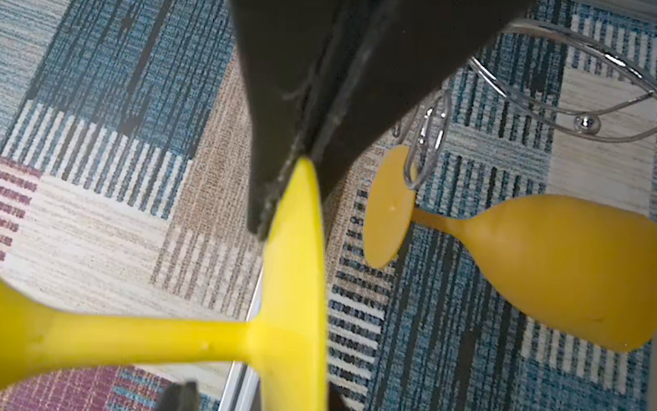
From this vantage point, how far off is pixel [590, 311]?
382 millimeters.
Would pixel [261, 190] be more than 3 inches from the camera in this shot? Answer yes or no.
Yes.
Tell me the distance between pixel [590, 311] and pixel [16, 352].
349 millimeters.
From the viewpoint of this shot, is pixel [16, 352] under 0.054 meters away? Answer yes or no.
No.
